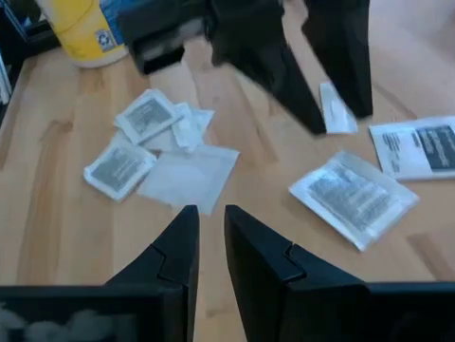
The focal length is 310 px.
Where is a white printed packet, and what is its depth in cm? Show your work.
Location: (358, 199)
Endpoints: (321, 167), (392, 225)
Size in the image = √((392 − 321)² + (225 − 167)²) = 92 px
Physical size ≈ 5.5 cm
Depth = focal length × physical size / size in the image = 310 × 5.5 / 92 = 18.5 cm
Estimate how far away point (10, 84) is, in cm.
42.3
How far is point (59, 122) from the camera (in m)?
0.34
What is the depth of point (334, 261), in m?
0.17
